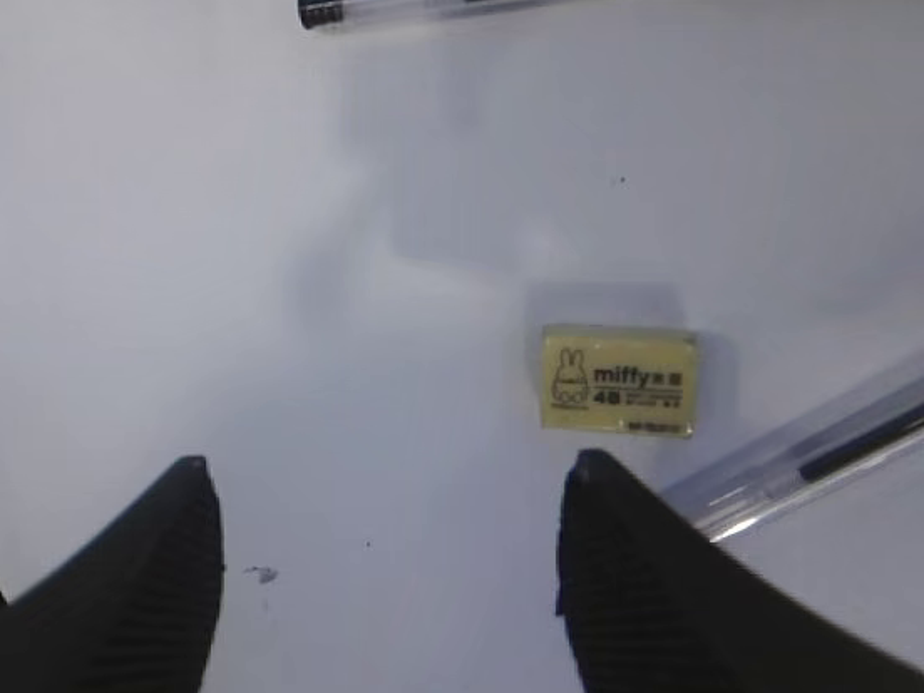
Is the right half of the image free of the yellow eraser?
no

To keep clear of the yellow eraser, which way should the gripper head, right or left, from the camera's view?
left

